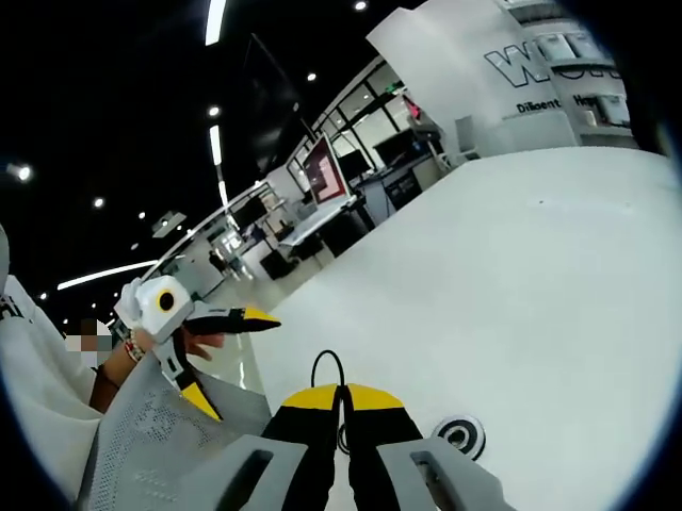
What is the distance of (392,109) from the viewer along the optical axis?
9.106ft

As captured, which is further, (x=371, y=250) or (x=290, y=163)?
(x=290, y=163)

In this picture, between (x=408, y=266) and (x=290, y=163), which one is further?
(x=290, y=163)

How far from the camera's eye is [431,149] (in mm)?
2041

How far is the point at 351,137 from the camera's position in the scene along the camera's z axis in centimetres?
375.1

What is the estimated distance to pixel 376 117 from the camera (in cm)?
308.9

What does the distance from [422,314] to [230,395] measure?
295mm

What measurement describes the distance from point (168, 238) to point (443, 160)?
552.4 centimetres

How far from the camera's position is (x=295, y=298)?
1.849ft

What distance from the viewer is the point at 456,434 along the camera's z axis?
4.57 inches

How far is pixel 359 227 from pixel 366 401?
2229mm

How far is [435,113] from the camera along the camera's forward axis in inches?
69.01

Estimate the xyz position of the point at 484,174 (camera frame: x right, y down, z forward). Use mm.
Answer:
(493, -348, 618)

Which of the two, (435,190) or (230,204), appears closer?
(435,190)

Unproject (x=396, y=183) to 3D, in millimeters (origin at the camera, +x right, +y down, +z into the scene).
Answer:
(523, -872, 2018)

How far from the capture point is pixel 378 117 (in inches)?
120.29

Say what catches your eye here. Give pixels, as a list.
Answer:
- ring (327, 371)

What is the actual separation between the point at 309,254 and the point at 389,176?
1.977 metres
